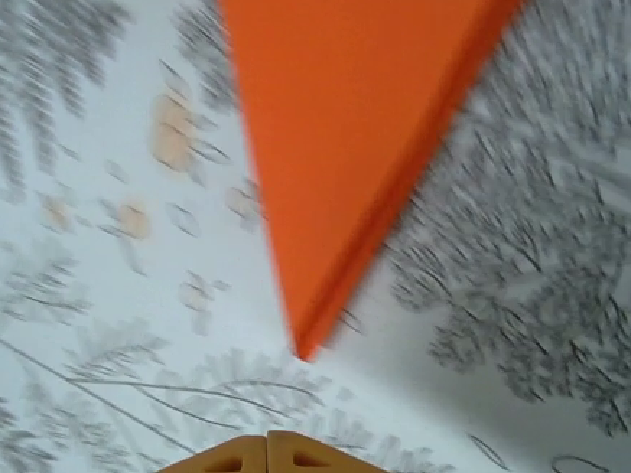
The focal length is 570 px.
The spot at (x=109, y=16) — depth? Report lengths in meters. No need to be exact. ~0.14 meters
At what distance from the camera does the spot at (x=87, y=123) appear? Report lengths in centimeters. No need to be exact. ~15 centimeters
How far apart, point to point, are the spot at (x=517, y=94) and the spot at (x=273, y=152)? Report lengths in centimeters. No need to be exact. ~5 centimeters
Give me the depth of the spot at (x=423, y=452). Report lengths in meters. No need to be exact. ~0.12 meters
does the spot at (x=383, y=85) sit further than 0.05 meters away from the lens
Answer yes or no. yes
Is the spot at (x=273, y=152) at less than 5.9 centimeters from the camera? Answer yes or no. no
